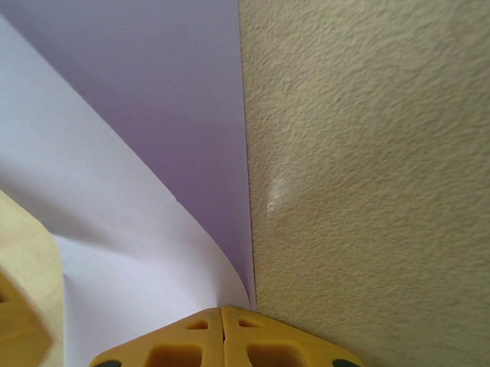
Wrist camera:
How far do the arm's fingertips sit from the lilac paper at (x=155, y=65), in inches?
2.7 in
